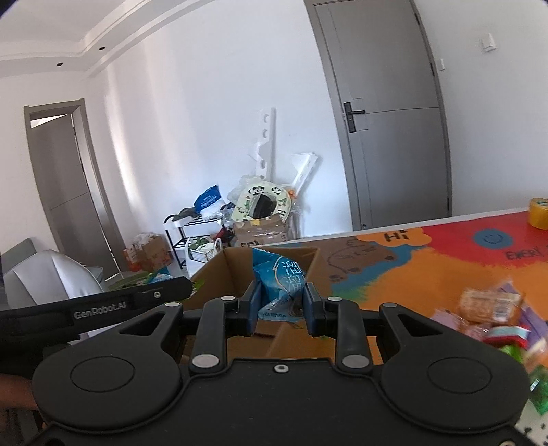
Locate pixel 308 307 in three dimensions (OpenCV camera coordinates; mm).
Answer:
(12, 37, 111)

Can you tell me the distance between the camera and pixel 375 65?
1.507 metres

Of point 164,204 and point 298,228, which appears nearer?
point 298,228

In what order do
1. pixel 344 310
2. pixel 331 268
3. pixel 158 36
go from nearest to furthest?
1. pixel 344 310
2. pixel 331 268
3. pixel 158 36

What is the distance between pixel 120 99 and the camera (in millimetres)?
1959

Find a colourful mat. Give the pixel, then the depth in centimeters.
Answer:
[428,271], 37.0 centimeters

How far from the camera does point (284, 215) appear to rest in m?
1.769

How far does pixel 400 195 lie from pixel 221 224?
140.1cm

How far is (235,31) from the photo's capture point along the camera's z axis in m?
1.571

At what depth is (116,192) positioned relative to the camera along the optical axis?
90.70 inches

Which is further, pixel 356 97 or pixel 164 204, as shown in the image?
pixel 164 204

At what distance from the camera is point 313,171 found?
1908 millimetres

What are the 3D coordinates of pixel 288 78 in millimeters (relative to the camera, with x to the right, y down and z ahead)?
(46, -1097, 1670)

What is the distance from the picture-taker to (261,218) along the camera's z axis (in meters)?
1.789

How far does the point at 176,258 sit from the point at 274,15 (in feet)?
7.423

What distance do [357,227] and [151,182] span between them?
1934 millimetres

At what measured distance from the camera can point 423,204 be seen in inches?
71.98

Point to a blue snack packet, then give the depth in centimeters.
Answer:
[279, 281], 13.4 centimeters

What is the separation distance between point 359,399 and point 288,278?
0.307 feet
